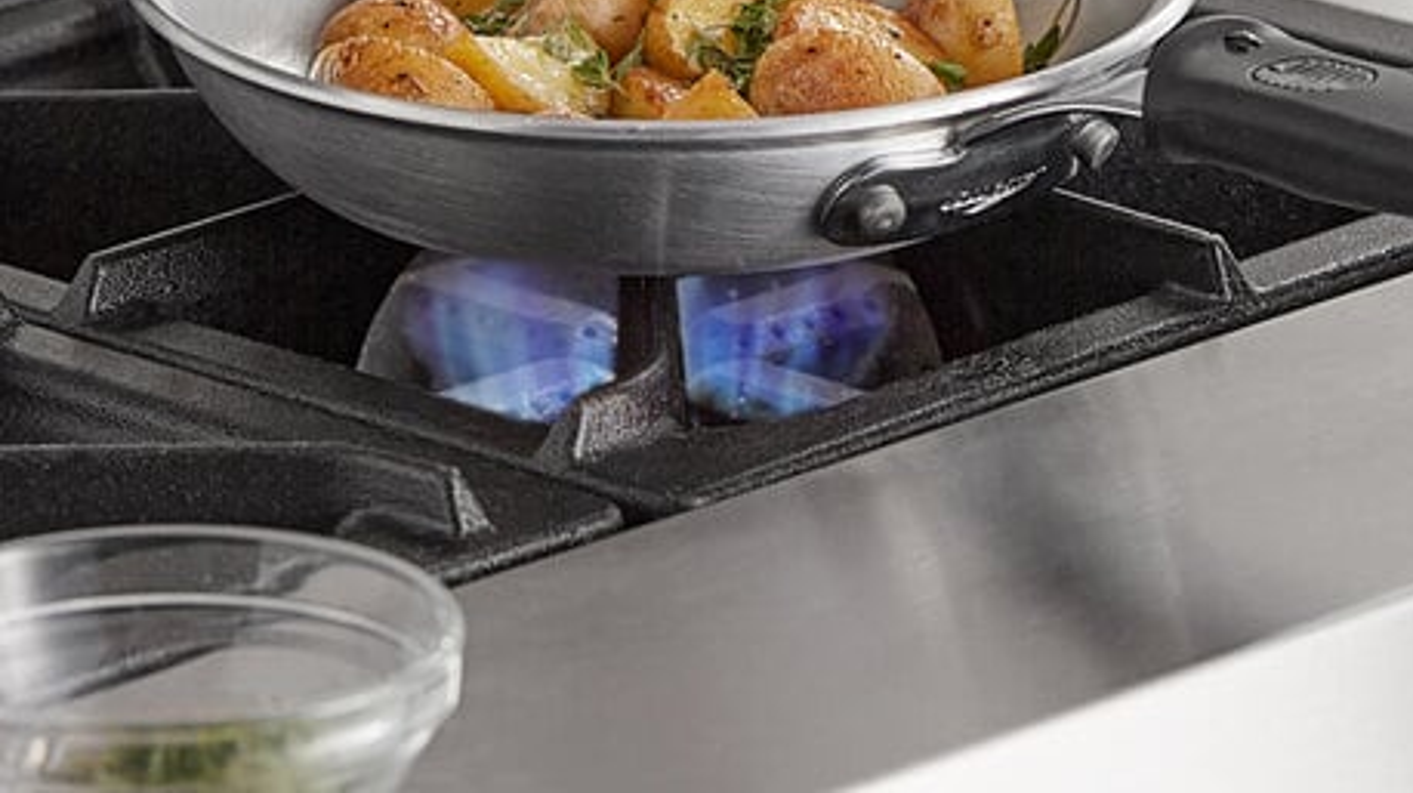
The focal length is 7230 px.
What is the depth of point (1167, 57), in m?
1.31
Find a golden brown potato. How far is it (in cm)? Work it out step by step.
Position in the image: (837, 72)
Opposite edges: (754, 75), (933, 72)
Apparent size = √((933 − 754)² + (75 − 72)²) = 179 px
Actual size ≈ 3.4 cm
Distance from the camera = focal length × actual size ÷ apparent size = 7230 × 3.4 ÷ 179 = 137.3 cm
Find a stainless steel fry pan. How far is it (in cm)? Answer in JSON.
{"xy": [831, 165], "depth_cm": 130.0}
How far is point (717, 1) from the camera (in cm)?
140.3
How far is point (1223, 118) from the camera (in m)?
1.30
